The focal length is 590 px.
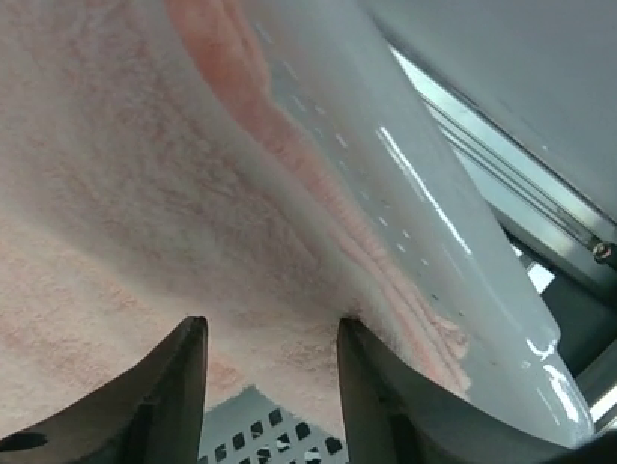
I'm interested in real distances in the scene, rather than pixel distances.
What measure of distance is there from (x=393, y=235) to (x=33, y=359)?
14.5 cm

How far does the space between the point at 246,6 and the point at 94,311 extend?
0.127m

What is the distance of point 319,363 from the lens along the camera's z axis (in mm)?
165

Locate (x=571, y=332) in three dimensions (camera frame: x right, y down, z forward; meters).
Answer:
(0.140, 0.054, 0.318)

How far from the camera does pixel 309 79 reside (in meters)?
0.119

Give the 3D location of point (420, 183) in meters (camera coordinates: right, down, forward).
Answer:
(0.024, -0.010, 0.129)

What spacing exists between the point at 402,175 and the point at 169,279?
0.220ft

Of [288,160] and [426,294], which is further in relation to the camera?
[426,294]

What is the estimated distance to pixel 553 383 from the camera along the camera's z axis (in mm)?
160

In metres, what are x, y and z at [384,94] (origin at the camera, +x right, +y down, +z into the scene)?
(0.015, -0.028, 0.121)

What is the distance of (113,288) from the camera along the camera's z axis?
0.615 feet

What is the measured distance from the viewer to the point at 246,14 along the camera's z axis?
112mm

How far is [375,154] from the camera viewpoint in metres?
0.127

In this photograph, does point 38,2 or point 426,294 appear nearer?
point 38,2

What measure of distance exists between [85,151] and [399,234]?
0.237 ft

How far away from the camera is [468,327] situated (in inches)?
5.96

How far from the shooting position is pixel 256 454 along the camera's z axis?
0.249 m

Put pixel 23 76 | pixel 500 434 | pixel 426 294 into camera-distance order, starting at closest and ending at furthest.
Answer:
pixel 500 434, pixel 23 76, pixel 426 294

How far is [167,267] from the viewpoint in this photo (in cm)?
15.1

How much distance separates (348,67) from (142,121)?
0.041 metres

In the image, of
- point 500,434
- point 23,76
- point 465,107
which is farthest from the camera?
point 465,107

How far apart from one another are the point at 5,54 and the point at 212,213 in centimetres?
5.1

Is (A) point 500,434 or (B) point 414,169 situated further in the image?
(B) point 414,169
